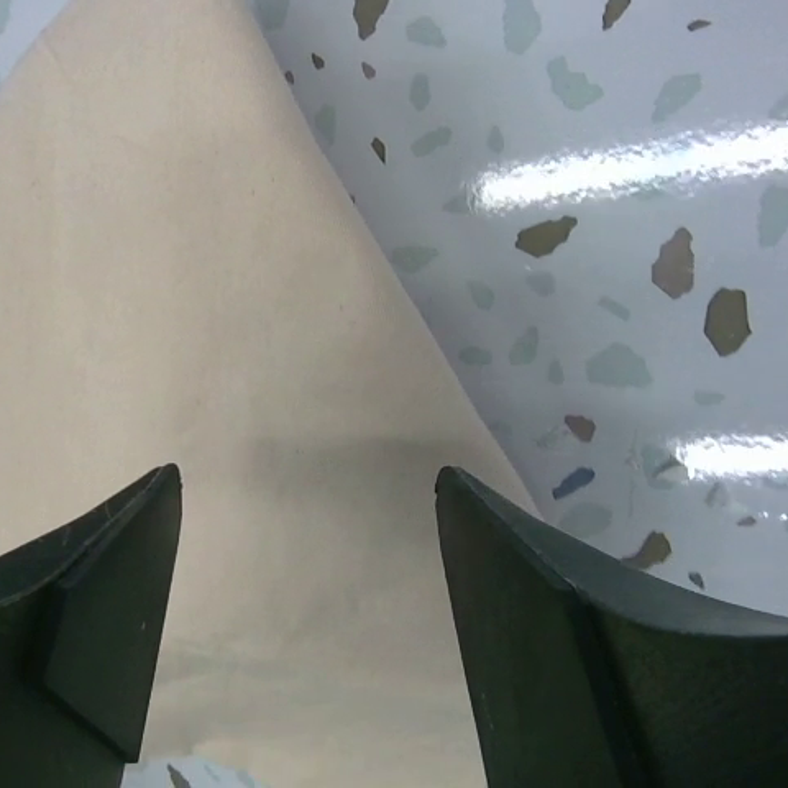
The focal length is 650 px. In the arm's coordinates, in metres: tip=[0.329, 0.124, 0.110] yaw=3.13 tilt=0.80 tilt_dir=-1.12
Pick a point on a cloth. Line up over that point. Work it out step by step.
Cloth: at (133, 278)
Going straight down, the gripper lands at: (356, 450)
Gap right in the picture ≈ -0.070 m
Gap up in the picture ≈ 0.046 m
Picture right, in the arm's axes = (cos(yaw), sin(yaw)) = (cos(3.13), sin(3.13)) = (-1.000, 0.012)
Picture up, in the arm's axes = (-sin(yaw), cos(yaw)) = (-0.012, -1.000)
Move = gap right × picture right + gap up × picture up = -0.070 × (-1.000, 0.012) + 0.046 × (-0.012, -1.000) = (0.069, -0.047) m
Target = tip + move = (0.329, 0.124) + (0.069, -0.047) = (0.398, 0.077) m
Distance to move = √(0.069² + (-0.047)²) = 0.083 m
Lined up to begin with (within 0.02 m)? 0.083 ≥ 0.02, so no
